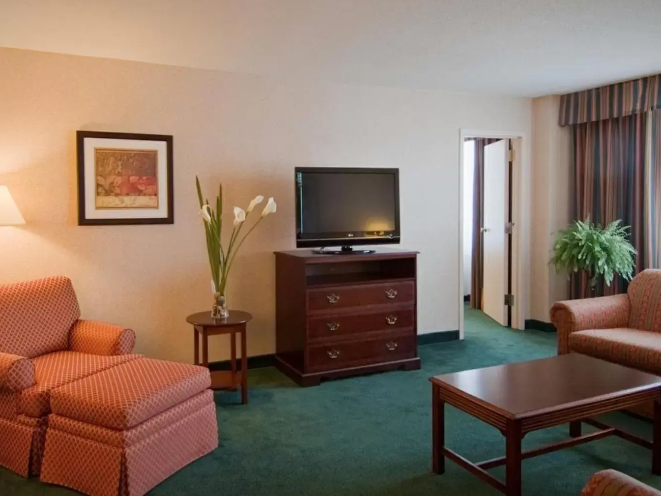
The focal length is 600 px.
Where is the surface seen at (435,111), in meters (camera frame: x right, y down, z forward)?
(0.95, -1.23, 5.41)

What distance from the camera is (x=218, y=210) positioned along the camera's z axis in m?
4.10

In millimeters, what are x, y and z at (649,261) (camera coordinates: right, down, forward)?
(2732, 113, 5032)

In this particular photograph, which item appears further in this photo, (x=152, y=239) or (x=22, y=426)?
(x=152, y=239)

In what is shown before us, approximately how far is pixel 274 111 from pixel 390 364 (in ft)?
7.09

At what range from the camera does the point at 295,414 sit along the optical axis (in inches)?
145

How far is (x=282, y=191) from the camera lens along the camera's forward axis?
4799 mm

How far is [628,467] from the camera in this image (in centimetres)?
284

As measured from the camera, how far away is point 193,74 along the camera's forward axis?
447 cm

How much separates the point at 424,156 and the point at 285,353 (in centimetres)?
216

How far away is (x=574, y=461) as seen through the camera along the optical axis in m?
2.93

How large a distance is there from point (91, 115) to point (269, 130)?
128 cm

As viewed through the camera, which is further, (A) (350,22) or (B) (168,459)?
(A) (350,22)

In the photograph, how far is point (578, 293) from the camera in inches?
226

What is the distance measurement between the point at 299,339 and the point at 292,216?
104 cm

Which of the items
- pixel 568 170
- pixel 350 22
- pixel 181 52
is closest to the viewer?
pixel 350 22

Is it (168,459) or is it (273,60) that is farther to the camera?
(273,60)

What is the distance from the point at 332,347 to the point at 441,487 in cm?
181

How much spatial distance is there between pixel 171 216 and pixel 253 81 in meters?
1.21

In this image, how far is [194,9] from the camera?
10.4 feet

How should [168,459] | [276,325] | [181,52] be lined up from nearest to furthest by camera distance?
1. [168,459]
2. [181,52]
3. [276,325]

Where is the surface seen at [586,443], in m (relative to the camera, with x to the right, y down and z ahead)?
(1.28, 0.97, 2.93)

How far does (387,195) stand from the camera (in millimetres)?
4838
